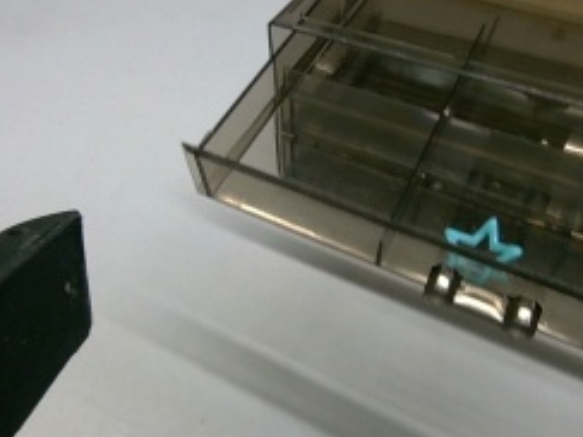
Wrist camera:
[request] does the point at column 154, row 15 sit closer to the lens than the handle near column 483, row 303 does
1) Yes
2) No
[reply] 2)
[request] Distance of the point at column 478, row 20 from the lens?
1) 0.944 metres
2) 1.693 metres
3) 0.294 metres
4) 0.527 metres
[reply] 3)
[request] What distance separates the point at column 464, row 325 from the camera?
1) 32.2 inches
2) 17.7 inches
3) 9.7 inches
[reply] 3)
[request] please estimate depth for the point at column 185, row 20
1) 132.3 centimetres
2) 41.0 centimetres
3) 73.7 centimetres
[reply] 2)
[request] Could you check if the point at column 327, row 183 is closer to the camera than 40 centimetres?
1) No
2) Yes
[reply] 2)
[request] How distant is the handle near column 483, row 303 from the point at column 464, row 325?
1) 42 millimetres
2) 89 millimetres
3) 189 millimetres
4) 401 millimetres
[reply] 2)
